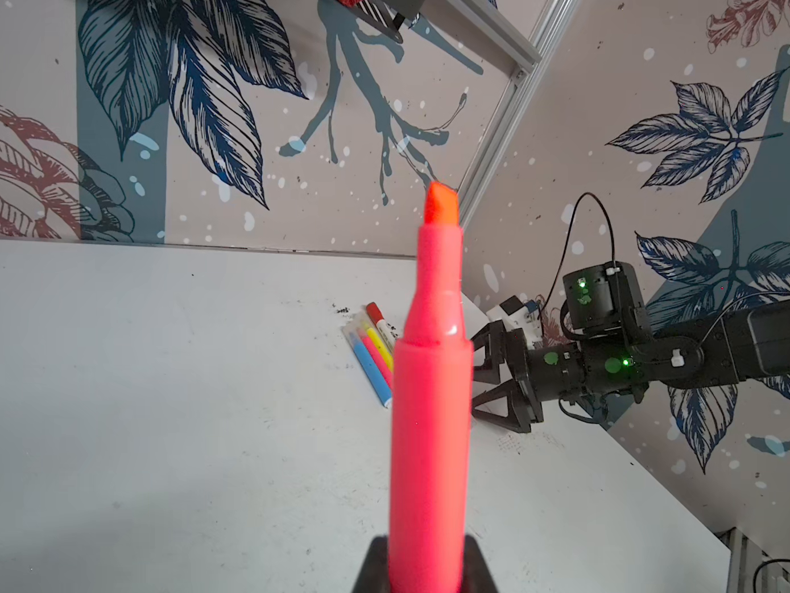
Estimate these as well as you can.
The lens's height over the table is 30 centimeters.
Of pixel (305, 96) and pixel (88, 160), pixel (88, 160) is lower.
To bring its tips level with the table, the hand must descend 22 centimeters.
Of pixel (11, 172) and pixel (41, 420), pixel (41, 420) is lower.
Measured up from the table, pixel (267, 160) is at 11 centimeters.
